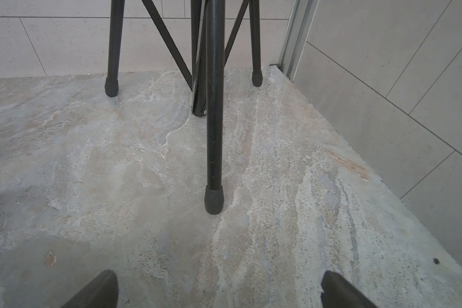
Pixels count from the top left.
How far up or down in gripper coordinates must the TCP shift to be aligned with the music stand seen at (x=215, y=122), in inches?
Move 1.5 in up.
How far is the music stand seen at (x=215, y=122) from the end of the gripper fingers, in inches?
My estimate: 4.2 in.
